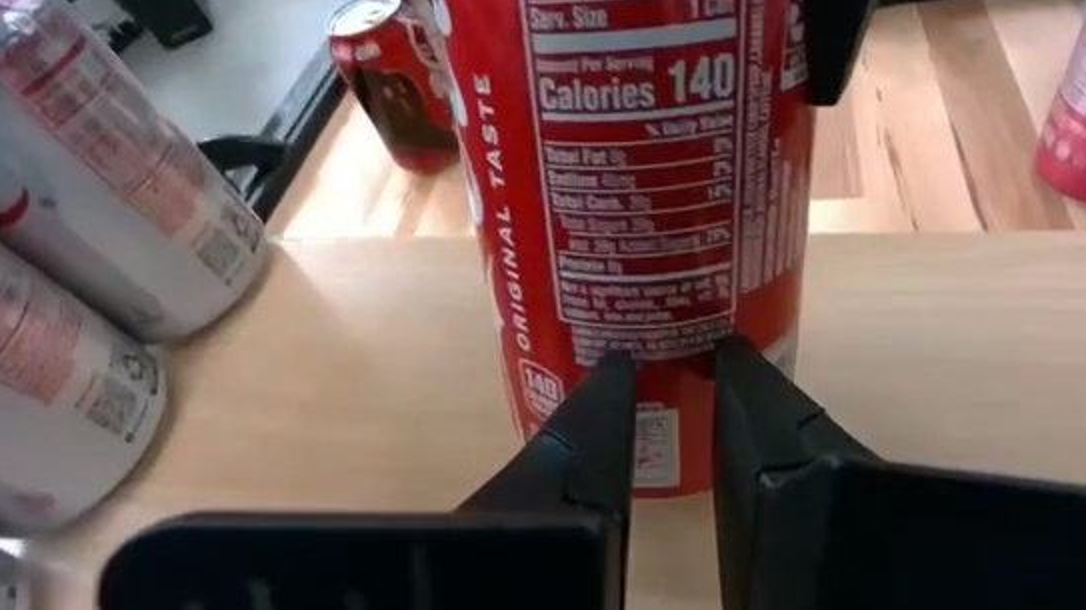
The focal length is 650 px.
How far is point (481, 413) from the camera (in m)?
0.183
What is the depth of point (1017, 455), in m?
0.141
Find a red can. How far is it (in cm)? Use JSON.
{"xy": [393, 69], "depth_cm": 43.2}
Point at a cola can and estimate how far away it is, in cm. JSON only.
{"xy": [49, 393], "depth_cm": 17.2}
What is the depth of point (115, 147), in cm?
18.7
